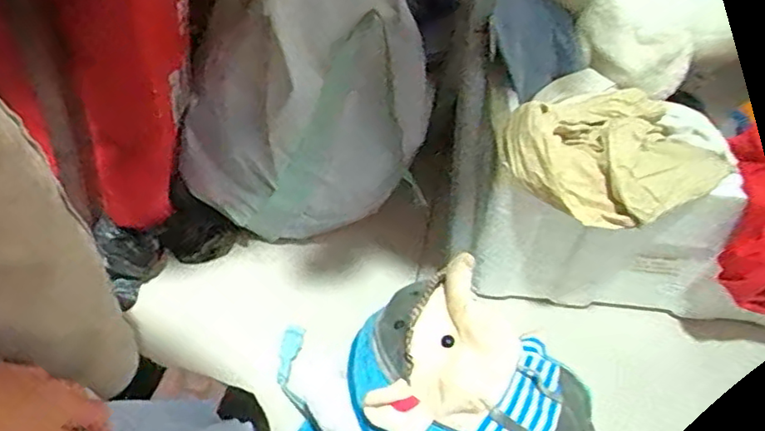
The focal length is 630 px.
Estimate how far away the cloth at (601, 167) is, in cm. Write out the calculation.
Opposite edges: (518, 183), (721, 155)
Actual size ≈ 22.5 cm
Size in pixels = √((721 − 518)² + (183 − 155)²) = 205 px
Depth = focal length × actual size / size in pixels = 630 × 22.5 / 205 = 69.1 cm
